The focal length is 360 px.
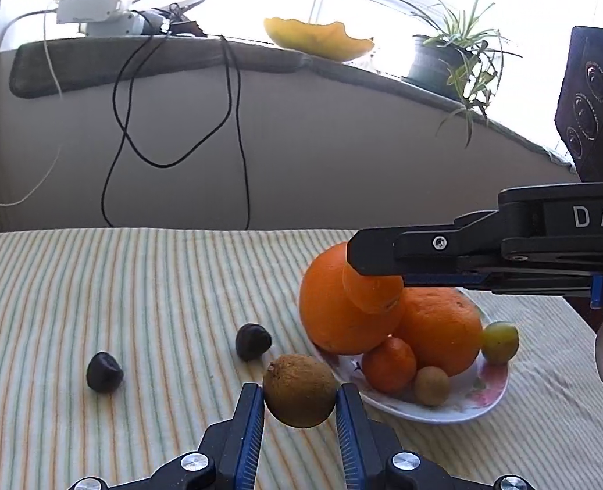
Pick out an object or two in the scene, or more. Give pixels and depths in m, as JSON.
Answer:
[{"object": "big orange", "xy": [336, 306], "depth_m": 0.192}, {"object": "brown kiwi", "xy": [300, 390], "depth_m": 0.112}, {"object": "striped cloth", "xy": [75, 294], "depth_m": 0.243}, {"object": "flowered plate", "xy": [473, 406], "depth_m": 0.203}, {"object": "potted plant", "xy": [453, 56], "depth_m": 0.523}]

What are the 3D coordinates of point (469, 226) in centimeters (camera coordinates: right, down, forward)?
(4.9, -0.7, 9.7)

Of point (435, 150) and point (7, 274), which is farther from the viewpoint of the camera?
point (435, 150)

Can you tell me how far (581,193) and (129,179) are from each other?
1.761 feet

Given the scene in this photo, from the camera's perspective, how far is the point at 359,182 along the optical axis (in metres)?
0.624

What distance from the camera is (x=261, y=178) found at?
1.854ft

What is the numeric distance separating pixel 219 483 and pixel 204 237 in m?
0.302

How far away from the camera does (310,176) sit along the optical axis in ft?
1.942

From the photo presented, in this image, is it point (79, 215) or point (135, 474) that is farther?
point (79, 215)

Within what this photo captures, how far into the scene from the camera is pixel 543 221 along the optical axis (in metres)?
0.075

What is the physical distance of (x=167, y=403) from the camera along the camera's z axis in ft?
0.619

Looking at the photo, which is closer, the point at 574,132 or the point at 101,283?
the point at 574,132

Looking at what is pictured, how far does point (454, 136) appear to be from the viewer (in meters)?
0.627

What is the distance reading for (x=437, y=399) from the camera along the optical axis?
0.658 ft

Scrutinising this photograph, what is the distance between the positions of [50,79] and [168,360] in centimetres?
43.0

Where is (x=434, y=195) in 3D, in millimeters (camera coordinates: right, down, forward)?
(269, -107, 690)

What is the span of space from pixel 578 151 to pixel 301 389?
0.169 metres

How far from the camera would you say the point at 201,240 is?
0.344m
